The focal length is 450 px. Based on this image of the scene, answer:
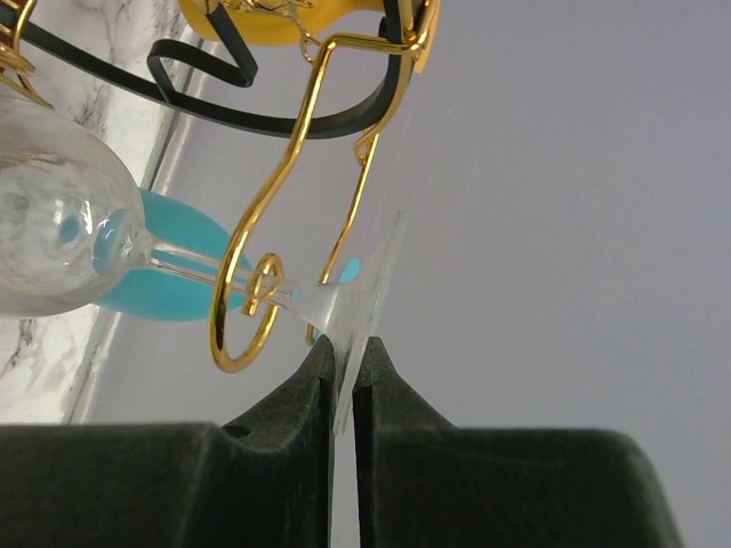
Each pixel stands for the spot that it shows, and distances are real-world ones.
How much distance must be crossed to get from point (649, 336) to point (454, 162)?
245mm

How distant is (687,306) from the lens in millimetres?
404

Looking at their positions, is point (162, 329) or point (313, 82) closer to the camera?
point (313, 82)

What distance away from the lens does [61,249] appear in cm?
12.9

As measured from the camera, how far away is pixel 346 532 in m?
0.42

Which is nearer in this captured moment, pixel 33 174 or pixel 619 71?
pixel 33 174

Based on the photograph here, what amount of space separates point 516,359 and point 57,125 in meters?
0.39

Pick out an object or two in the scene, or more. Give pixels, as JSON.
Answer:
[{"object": "clear wine glass", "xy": [51, 228]}]

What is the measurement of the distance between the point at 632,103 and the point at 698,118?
59 mm

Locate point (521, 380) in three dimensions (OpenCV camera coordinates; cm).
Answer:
(14.5, 9.9, 42.2)

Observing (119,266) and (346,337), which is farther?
(119,266)

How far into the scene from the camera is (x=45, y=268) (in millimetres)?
128

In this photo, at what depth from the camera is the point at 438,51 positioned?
1.529 feet

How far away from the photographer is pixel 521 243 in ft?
1.43

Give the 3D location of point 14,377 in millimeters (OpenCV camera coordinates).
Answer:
(-294, 84, 370)

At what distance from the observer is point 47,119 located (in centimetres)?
13.3

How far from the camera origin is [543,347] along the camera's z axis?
1.386 ft

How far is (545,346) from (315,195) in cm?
27.2
